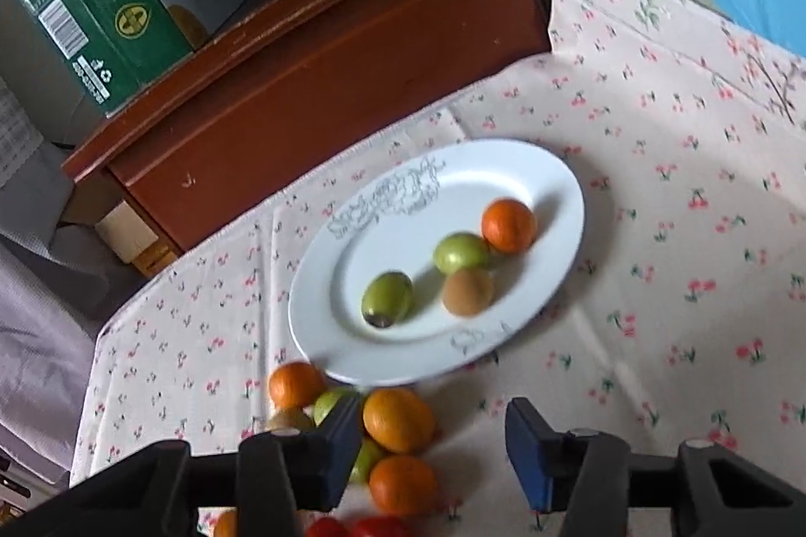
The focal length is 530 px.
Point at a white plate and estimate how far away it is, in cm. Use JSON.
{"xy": [391, 227], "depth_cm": 38.0}
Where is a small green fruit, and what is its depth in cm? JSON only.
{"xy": [386, 302], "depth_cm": 30.0}
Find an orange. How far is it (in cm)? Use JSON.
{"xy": [402, 485], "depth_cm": 21.8}
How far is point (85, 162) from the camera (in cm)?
41.0
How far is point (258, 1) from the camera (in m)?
0.432
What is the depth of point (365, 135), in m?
0.480
